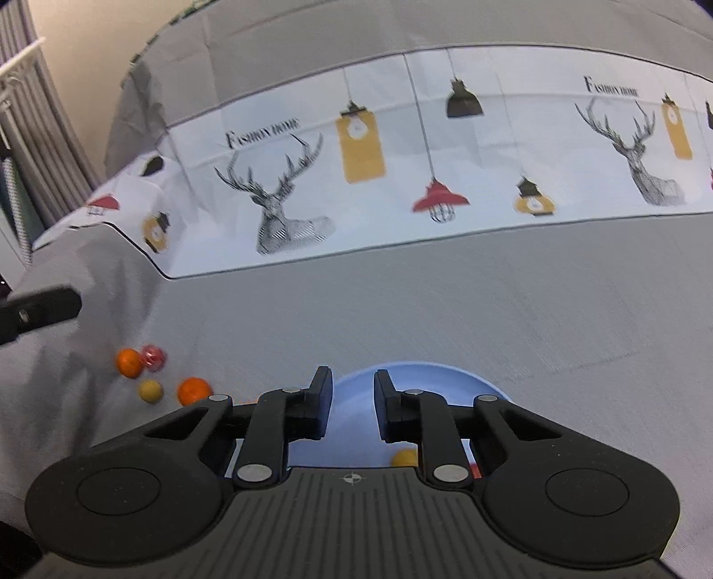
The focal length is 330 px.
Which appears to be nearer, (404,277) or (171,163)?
(404,277)

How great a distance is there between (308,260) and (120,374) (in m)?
0.31

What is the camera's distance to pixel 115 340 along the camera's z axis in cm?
36.8

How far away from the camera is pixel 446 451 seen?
67 millimetres

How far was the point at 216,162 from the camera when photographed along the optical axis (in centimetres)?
51.2

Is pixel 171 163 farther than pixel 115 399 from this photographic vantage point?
Yes

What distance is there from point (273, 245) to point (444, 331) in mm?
288

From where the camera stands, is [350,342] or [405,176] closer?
[350,342]

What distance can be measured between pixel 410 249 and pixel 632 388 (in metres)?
0.30

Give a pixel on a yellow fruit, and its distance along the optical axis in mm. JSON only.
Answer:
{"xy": [404, 457], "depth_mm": 213}

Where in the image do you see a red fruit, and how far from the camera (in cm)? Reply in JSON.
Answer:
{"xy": [153, 357], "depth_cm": 34.9}

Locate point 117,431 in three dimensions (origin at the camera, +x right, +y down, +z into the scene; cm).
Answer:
(-27.7, 15.7, 29.9)

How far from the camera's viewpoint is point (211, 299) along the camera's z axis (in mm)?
431

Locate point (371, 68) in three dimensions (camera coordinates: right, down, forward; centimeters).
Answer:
(2.9, -35.1, 42.7)

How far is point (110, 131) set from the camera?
54.8 centimetres

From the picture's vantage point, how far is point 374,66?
1.393 ft

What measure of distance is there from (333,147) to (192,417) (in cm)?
47.7

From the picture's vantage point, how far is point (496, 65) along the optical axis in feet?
1.28

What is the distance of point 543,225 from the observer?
382mm

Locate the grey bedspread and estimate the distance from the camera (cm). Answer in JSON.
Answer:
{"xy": [446, 312], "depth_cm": 32.7}
